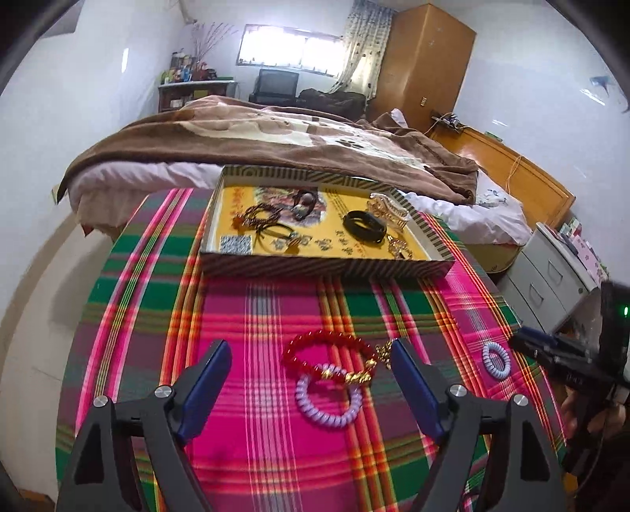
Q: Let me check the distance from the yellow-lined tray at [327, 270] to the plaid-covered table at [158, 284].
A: Roughly 18.0 cm
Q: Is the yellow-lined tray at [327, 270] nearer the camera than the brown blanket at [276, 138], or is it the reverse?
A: The yellow-lined tray
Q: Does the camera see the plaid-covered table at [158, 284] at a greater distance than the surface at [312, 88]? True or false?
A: False
